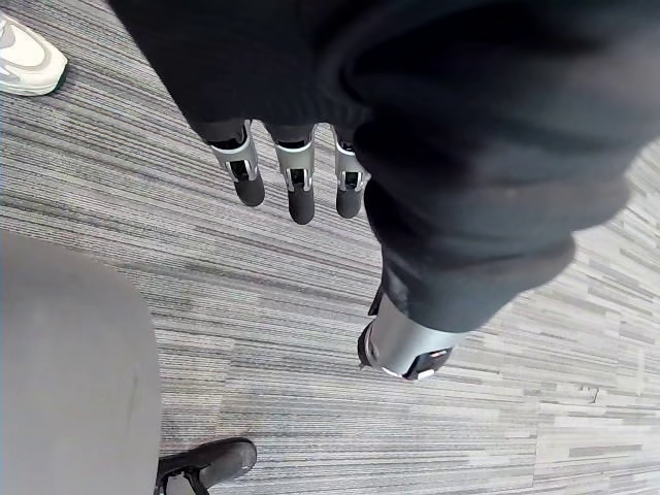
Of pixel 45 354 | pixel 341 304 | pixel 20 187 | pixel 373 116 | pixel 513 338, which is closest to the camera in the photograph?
pixel 373 116

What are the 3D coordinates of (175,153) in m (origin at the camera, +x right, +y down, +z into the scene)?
(-0.297, -0.197, 0.563)

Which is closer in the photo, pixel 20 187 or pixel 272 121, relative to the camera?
pixel 272 121

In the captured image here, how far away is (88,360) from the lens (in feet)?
0.52

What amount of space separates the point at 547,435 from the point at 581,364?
1.119 feet

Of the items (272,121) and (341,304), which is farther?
(341,304)

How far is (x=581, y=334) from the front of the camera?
1.20 metres

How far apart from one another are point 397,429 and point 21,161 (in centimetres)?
86.5

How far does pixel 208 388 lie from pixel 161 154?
16.75 inches

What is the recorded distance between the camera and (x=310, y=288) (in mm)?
653

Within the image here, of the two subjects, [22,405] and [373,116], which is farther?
[22,405]

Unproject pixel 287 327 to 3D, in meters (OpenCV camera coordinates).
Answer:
(-0.104, 0.134, 0.624)

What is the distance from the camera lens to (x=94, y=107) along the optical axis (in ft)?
1.69

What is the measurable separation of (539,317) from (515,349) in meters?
0.19

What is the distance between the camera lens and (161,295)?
0.53 metres

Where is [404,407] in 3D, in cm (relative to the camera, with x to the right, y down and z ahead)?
(15.6, 34.8, 73.8)

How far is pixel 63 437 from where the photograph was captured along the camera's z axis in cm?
12.3

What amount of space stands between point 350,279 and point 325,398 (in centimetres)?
25.5

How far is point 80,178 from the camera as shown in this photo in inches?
19.58

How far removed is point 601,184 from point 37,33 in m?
0.77

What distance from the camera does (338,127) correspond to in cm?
7.6

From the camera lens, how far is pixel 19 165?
463mm

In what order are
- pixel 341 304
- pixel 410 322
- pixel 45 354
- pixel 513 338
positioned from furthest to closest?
1. pixel 513 338
2. pixel 341 304
3. pixel 45 354
4. pixel 410 322
